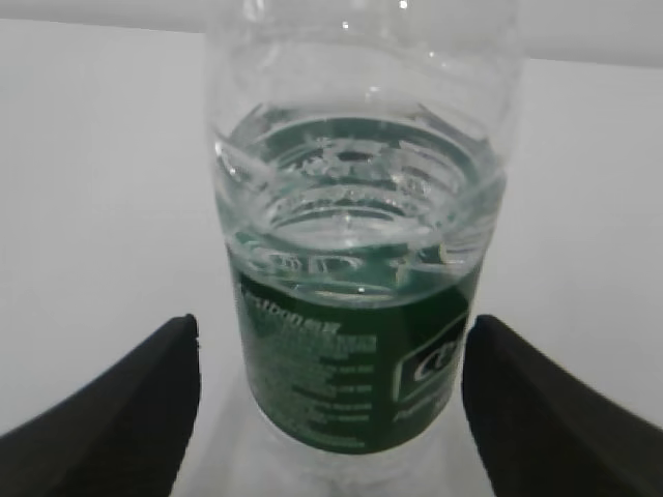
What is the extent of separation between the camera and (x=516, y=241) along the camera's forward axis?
226 mm

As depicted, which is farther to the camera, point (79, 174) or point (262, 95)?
point (262, 95)

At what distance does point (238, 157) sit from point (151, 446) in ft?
0.657

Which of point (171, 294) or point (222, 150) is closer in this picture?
point (171, 294)

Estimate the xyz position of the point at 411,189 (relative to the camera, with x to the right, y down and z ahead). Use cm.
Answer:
(3.9, -2.0, 25.3)

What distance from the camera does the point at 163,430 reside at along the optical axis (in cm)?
9.8

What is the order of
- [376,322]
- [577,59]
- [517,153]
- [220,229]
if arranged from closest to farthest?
[376,322], [220,229], [517,153], [577,59]

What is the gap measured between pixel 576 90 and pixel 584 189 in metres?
0.113

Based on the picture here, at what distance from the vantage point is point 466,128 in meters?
0.300

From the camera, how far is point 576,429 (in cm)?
7.3

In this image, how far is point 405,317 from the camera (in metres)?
0.097

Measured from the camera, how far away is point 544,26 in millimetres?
382

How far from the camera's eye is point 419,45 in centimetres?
39.8

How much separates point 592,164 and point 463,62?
13.9 centimetres

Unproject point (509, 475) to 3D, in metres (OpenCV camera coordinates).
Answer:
(0.033, 0.046, 0.096)

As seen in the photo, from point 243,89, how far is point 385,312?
0.896 feet

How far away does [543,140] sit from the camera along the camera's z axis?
29.0cm

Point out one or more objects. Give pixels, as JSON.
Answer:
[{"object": "dark green label band", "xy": [347, 368]}, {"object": "clear water", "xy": [357, 223]}]
